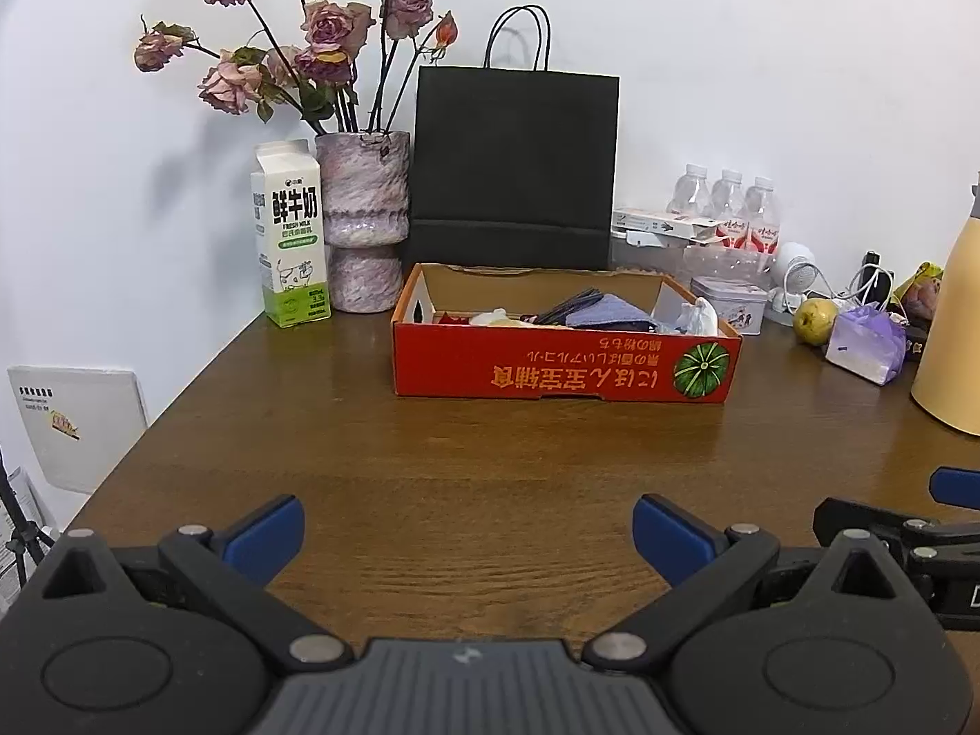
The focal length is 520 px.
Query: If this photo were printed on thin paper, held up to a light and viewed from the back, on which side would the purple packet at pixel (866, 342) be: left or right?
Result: Left
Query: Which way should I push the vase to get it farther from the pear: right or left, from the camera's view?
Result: Left
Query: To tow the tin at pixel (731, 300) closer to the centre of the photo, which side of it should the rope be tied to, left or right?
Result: Left
